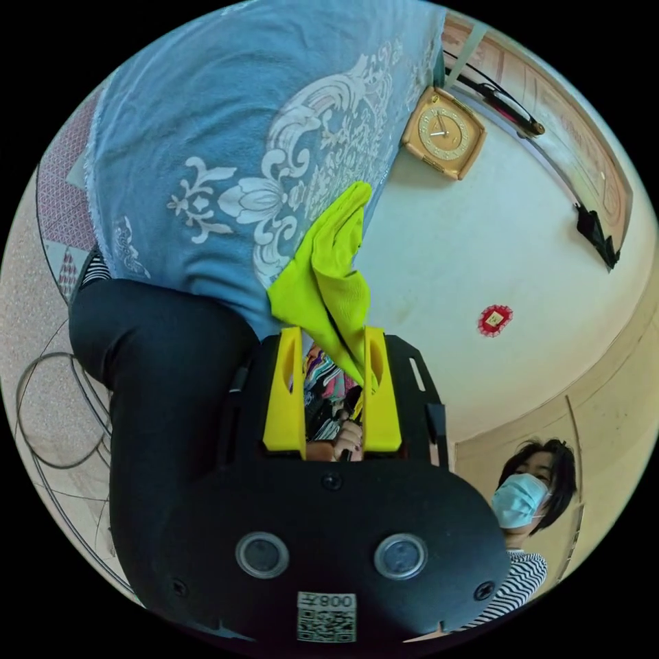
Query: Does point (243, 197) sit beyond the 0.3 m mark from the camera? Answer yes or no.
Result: No.
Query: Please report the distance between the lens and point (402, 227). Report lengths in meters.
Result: 1.23
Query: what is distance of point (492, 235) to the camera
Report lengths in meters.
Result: 1.01
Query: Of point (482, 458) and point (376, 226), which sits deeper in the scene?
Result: point (482, 458)
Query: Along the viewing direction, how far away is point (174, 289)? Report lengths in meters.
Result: 0.20
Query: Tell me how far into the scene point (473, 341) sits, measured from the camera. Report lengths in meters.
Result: 1.66
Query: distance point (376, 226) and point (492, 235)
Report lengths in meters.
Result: 0.90
